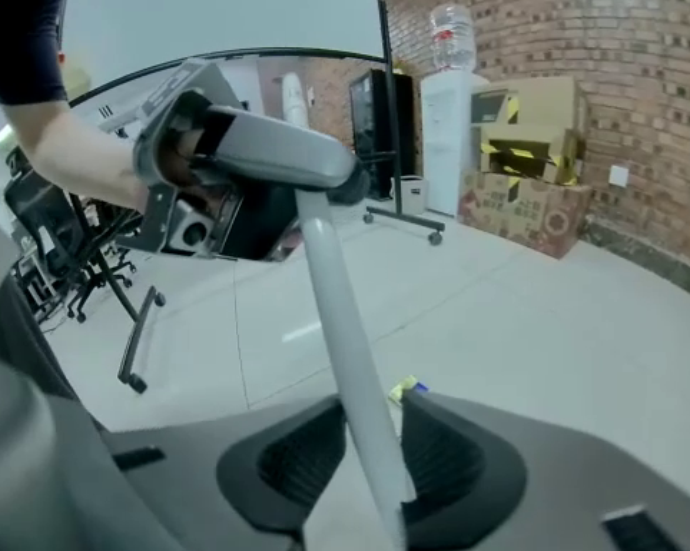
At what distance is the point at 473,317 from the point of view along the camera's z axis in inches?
19.62

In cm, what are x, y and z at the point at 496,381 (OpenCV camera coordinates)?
(29.8, 21.6, 34.1)

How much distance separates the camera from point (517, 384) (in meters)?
0.320

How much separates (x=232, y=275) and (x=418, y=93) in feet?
5.742

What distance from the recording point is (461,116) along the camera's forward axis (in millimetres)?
815

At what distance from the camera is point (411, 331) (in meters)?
0.510

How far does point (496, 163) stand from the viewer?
2.415ft

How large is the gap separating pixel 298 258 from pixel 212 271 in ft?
1.556

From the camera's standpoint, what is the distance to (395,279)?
707 millimetres

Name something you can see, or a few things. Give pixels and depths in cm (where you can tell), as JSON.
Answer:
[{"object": "water dispenser", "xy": [451, 105]}, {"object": "handle", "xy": [341, 334], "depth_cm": 9.8}]

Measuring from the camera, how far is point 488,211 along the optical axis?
2.794 feet

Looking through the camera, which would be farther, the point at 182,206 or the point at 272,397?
the point at 272,397

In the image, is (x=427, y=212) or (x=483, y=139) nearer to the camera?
(x=483, y=139)

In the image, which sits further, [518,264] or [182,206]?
[518,264]

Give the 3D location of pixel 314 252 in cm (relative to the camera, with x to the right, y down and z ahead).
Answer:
(-1.4, -1.1, 9.9)

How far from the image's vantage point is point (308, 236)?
0.103 metres

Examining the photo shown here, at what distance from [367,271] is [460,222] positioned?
25.44 inches

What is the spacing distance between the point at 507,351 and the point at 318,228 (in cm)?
51.0
